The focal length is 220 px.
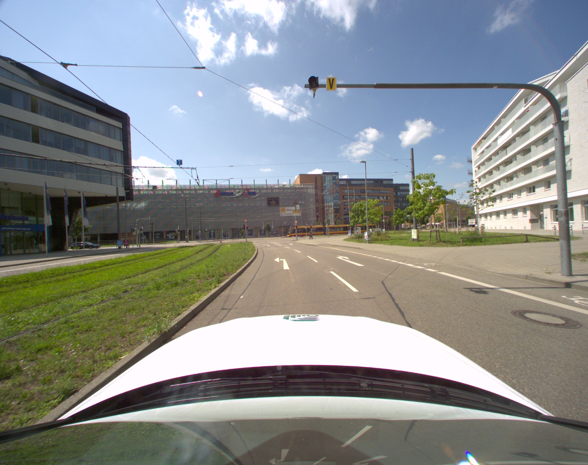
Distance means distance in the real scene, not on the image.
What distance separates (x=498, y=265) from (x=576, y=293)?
3.53 m

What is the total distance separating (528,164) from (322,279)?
43.3 metres

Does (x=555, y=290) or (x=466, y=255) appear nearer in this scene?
(x=555, y=290)

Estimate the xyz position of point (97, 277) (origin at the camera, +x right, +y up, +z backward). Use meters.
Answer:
(-7.51, -1.69, -8.23)

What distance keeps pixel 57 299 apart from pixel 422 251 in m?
16.4

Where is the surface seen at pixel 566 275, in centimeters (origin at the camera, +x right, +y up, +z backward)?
(740, -121, -606)

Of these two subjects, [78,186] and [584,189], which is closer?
[584,189]

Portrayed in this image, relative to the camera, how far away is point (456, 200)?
3140 centimetres

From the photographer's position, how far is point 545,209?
1199 inches

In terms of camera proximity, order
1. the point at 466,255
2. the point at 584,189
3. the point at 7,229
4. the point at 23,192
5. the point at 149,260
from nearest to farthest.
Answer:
1. the point at 466,255
2. the point at 149,260
3. the point at 584,189
4. the point at 7,229
5. the point at 23,192

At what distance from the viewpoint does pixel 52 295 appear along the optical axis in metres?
6.02

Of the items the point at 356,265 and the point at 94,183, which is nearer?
the point at 356,265

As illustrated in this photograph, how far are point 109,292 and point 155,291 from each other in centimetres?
122

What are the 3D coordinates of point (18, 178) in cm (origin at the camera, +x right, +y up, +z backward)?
(-3250, 602, -2553)

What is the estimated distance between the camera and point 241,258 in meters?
13.3

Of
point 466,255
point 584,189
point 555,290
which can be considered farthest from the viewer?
point 584,189

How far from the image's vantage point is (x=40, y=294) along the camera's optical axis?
6.02 m

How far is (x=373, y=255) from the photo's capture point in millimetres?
13962

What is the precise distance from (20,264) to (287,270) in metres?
19.0

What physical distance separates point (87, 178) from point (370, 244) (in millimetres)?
43845

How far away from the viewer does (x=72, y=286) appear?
6.76 m

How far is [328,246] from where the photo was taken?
82.5 ft

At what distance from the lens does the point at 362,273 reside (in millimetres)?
7953
